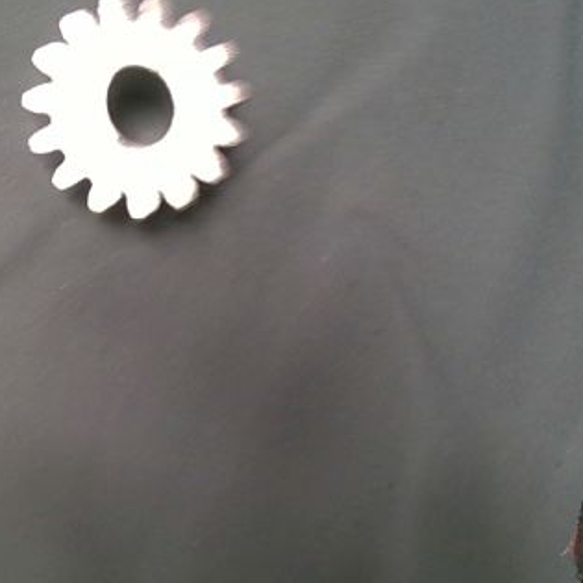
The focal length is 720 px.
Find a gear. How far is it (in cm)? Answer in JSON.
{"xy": [126, 39], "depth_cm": 14.2}
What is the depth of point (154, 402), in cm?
16.6
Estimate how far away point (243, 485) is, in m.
0.171
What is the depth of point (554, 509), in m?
0.181
